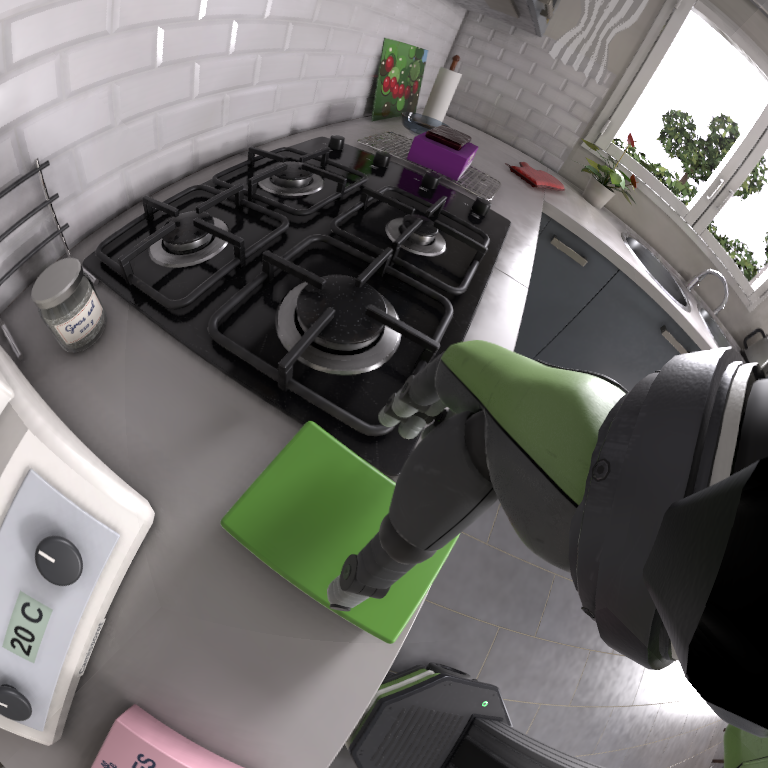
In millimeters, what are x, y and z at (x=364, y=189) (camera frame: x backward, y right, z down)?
(-455, -31, -305)

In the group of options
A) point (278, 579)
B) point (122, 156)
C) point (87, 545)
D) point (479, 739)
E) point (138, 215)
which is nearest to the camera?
point (87, 545)

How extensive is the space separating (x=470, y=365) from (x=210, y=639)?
27.2 cm

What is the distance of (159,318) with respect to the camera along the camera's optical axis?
0.297 metres

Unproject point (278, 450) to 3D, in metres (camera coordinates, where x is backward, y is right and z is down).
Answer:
(-0.275, -0.092, 0.058)

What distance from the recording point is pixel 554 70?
0.807 meters

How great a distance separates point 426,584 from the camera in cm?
19.4

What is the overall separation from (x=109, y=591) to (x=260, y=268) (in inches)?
14.62

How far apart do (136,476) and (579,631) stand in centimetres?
175.1

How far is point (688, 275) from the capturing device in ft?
3.696

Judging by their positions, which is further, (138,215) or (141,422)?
(138,215)

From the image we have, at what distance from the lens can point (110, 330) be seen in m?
0.278

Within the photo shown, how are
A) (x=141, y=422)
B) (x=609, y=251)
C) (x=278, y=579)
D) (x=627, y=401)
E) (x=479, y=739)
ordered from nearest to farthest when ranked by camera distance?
(x=627, y=401)
(x=278, y=579)
(x=141, y=422)
(x=479, y=739)
(x=609, y=251)

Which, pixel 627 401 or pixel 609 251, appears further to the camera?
pixel 609 251

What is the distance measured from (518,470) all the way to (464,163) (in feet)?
2.471

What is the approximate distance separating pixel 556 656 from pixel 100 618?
5.361 ft

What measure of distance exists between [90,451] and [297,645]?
0.236m

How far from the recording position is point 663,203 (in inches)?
38.35

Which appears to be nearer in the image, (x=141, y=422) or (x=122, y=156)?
(x=141, y=422)

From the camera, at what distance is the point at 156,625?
168 mm

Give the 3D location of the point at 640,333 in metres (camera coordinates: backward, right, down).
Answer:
(-0.990, 0.983, -0.194)

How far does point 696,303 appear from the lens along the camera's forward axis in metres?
1.023

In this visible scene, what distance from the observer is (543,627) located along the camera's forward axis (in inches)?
40.49
